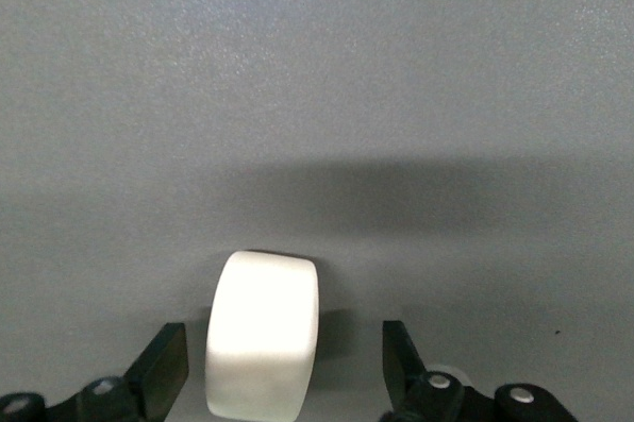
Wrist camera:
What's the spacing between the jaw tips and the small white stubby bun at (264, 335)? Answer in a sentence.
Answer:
Measured from the fingertips, the small white stubby bun at (264, 335) is 3.5 cm away.
